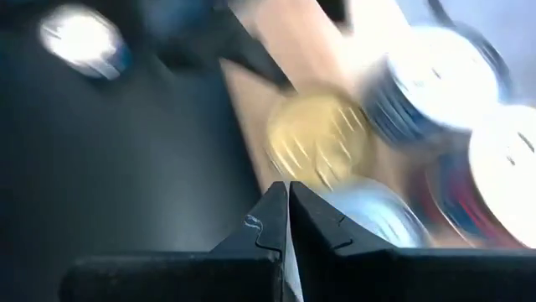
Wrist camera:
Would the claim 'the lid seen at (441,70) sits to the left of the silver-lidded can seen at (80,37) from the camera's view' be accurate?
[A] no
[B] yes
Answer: A
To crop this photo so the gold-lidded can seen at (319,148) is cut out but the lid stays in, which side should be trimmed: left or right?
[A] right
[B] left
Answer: B
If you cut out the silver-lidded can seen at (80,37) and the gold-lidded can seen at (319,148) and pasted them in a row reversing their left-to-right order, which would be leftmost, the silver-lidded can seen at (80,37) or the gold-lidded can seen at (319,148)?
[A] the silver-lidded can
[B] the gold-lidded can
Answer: B
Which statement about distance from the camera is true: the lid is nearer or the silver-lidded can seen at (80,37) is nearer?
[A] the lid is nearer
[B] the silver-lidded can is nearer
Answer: A
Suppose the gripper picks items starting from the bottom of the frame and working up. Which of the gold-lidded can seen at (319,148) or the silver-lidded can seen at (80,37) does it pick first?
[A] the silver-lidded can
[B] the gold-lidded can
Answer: B
